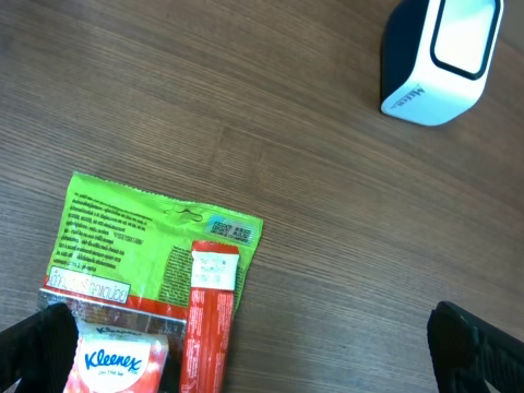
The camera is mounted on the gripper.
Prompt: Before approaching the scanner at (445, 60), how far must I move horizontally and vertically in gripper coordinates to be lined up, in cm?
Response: right 17.6 cm, up 4.3 cm

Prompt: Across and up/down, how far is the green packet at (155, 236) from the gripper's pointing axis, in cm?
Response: left 6.7 cm, down 5.9 cm

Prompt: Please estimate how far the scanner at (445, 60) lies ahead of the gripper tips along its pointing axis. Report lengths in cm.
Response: 27.4 cm

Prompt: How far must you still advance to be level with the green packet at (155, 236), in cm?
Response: 13.5 cm

